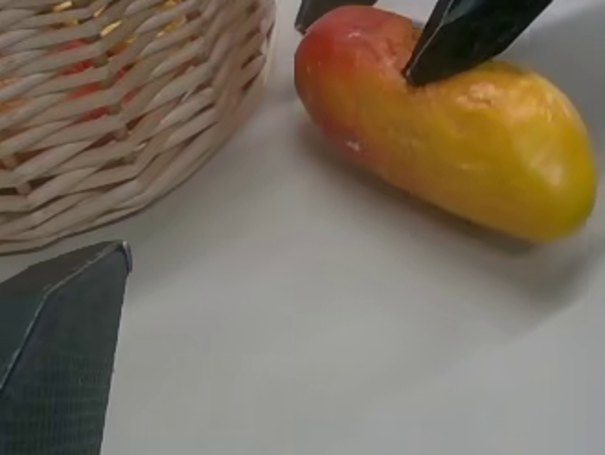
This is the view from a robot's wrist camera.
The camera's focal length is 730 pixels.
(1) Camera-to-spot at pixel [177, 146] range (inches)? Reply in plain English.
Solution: The camera is separated from the spot at pixel [177, 146] by 9.5 inches.
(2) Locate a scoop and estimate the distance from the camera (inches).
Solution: No scoop in view, so I can't say.
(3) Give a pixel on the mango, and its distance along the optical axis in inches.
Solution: [460, 126], 8.6 inches
